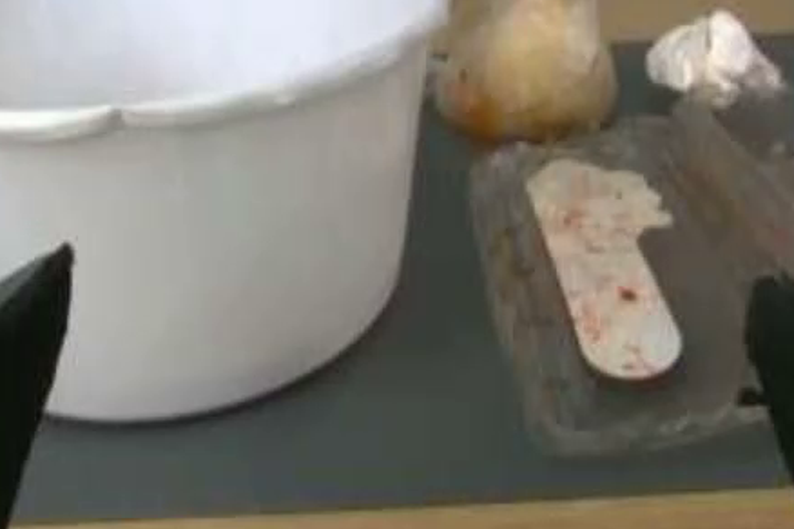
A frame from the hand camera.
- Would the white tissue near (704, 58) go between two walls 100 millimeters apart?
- yes
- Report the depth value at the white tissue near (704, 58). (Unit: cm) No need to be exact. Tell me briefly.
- Measured from the camera, the white tissue near (704, 58) is 49 centimeters away.
